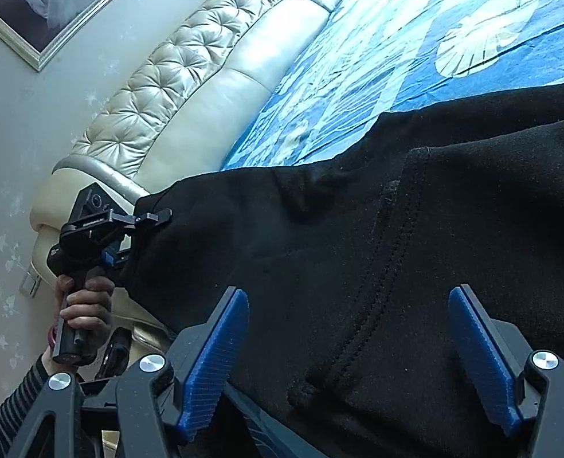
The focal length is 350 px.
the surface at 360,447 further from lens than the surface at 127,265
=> no
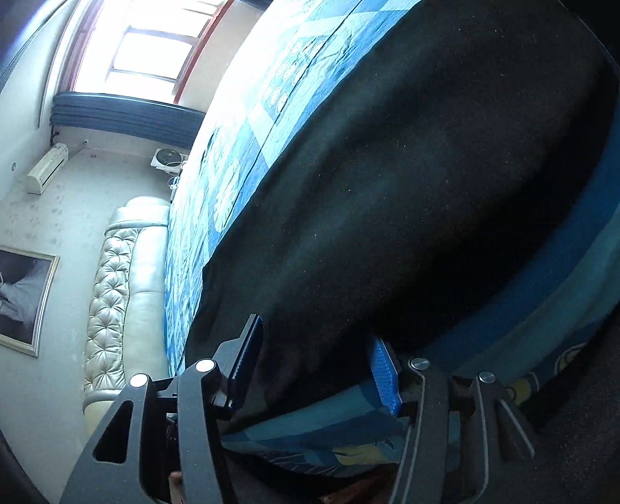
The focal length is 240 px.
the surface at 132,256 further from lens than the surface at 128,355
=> yes
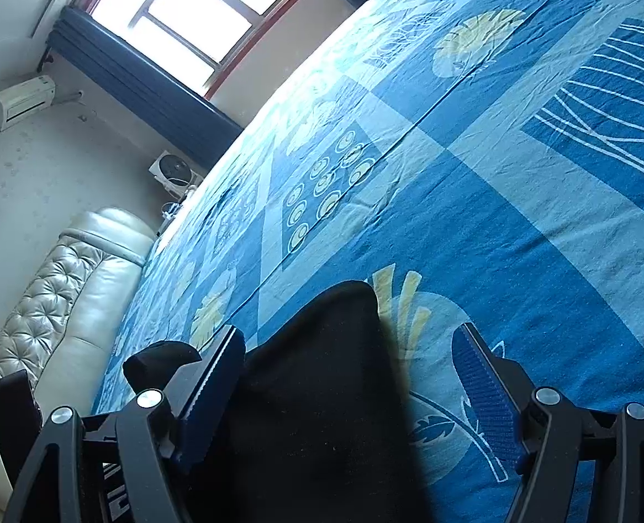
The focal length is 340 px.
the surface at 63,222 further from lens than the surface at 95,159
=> no
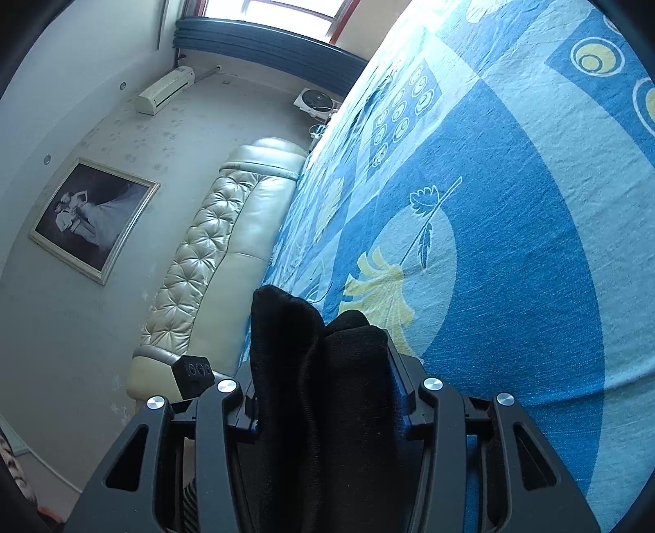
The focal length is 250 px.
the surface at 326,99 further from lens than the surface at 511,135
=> yes
